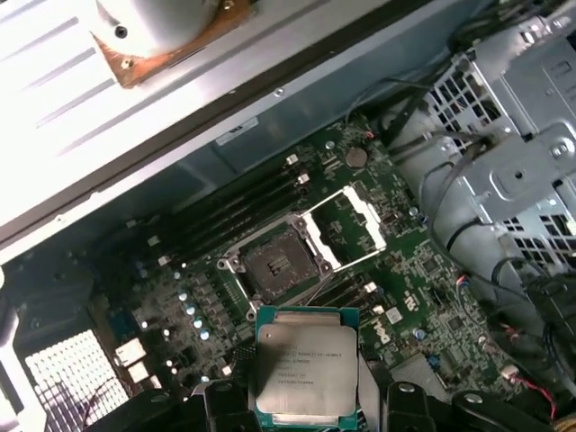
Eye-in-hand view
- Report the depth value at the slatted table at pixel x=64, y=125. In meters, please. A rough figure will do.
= 0.37
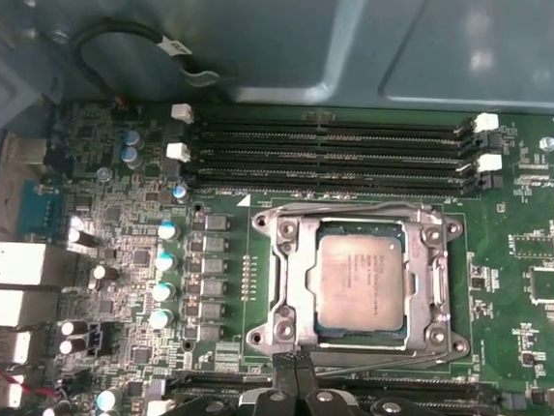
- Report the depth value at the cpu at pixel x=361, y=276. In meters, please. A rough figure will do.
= 0.18
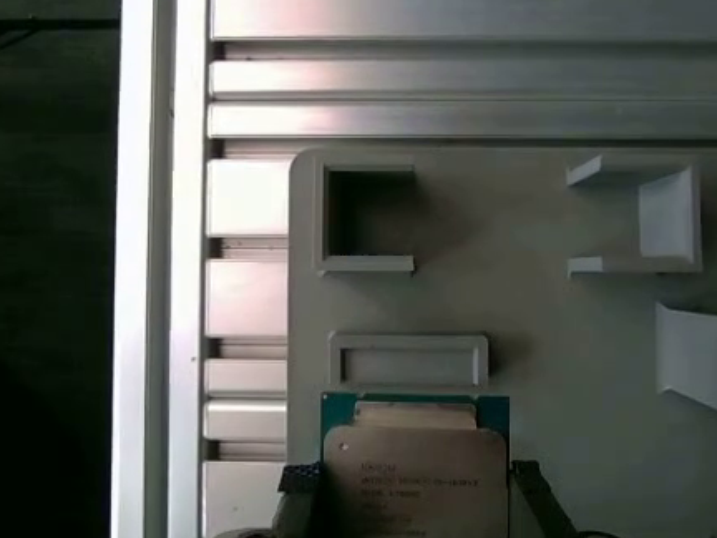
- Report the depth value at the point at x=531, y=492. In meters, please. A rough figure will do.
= 0.14
